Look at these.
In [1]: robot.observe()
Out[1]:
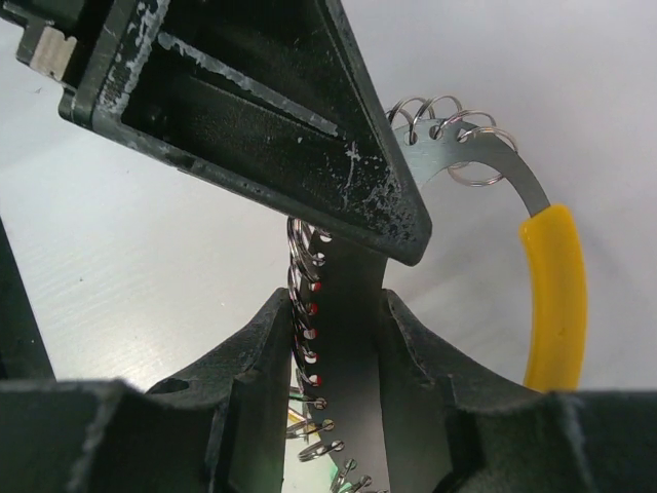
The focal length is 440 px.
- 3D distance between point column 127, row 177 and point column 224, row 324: 11.6 cm
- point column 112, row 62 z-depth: 9.1 cm
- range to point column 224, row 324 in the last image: 24.9 cm
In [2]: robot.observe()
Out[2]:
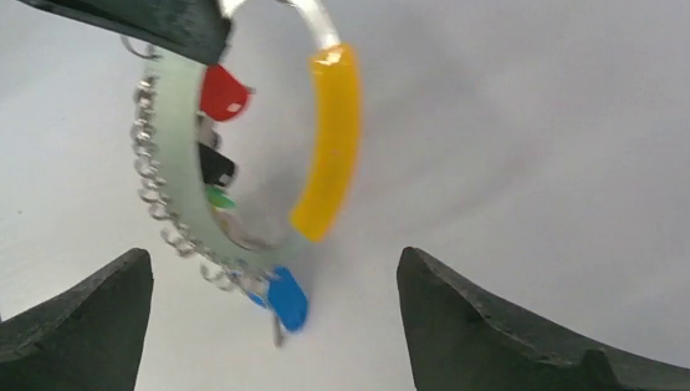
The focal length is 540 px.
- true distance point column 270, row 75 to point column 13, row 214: 19.7 cm
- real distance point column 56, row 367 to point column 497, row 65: 34.9 cm
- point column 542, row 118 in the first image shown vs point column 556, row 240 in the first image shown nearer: point column 556, row 240 in the first image shown
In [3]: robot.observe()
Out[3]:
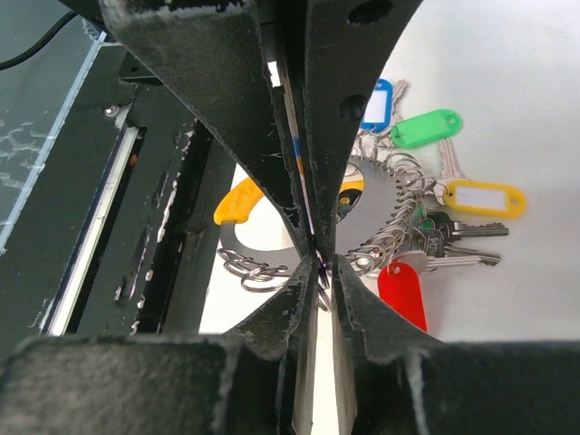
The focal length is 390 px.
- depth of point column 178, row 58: 6.9 cm
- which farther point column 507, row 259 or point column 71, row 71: point column 71, row 71
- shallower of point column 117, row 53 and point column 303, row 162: point column 303, row 162
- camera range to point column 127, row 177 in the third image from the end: 28.2 cm
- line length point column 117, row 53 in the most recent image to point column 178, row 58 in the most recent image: 34.5 cm
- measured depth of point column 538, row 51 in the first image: 29.4 cm
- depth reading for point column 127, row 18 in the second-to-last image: 18.6 cm
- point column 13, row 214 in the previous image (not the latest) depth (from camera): 32.8 cm
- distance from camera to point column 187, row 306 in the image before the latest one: 30.8 cm
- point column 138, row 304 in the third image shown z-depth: 25.4 cm
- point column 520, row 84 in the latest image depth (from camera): 25.8 cm
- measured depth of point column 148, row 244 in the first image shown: 26.7 cm
